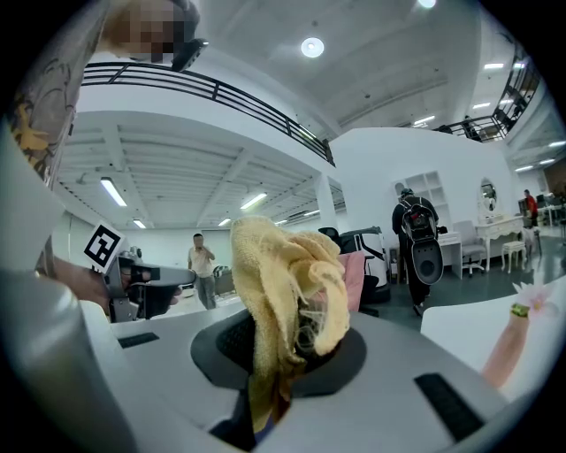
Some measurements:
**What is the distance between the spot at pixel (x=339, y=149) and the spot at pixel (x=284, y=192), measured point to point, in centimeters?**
193.9 centimeters

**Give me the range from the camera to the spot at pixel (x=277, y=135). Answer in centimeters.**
174.4 centimeters

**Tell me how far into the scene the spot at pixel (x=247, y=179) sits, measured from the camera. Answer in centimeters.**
273.6 centimeters

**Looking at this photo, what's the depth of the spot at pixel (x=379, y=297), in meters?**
1.457 meters

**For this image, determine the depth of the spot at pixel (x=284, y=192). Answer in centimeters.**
379.1 centimeters

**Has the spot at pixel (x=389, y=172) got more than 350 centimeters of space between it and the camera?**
no

